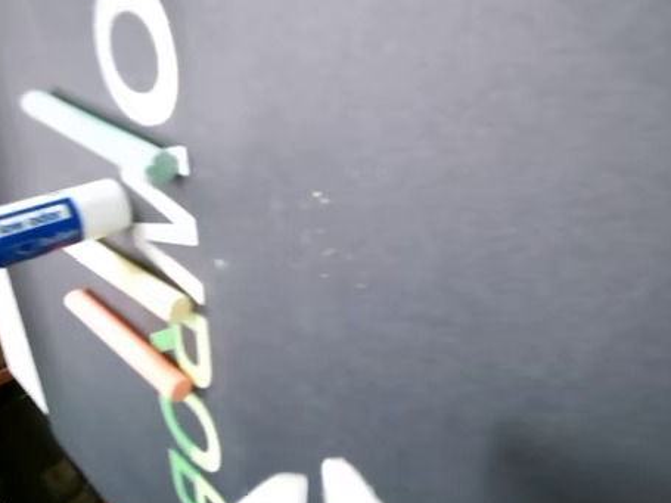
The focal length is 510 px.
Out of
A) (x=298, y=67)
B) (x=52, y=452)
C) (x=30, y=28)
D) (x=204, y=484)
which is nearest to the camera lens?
(x=298, y=67)

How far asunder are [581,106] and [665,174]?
1.3 centimetres

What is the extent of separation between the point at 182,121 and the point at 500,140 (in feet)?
0.277

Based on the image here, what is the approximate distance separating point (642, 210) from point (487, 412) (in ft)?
0.154

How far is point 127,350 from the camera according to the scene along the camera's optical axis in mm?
191

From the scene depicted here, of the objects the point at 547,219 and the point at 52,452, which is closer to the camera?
the point at 547,219

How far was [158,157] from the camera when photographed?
0.440ft

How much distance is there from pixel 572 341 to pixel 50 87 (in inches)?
7.19

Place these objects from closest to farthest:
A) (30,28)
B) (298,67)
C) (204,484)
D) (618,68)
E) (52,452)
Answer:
1. (618,68)
2. (298,67)
3. (30,28)
4. (204,484)
5. (52,452)

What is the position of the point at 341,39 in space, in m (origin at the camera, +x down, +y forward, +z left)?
(-0.038, 0.091, -0.001)

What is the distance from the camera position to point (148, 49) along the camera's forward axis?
0.426 feet

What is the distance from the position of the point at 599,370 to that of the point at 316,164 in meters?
0.062

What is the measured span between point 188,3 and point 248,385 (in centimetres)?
10.6

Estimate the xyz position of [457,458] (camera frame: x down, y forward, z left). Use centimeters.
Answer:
(4.2, 10.8, -2.5)

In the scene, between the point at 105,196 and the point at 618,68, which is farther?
the point at 105,196

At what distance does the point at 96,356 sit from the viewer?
0.796ft

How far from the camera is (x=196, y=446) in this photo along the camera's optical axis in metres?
0.197

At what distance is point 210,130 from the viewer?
0.125 meters

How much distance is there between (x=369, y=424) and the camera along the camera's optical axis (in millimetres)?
123

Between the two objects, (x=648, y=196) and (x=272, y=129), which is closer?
(x=648, y=196)

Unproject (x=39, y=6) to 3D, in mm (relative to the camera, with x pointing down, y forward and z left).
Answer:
(-81, 161, 98)

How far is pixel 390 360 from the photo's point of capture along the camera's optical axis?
0.111 m

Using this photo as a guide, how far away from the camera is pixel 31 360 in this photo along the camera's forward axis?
342 millimetres
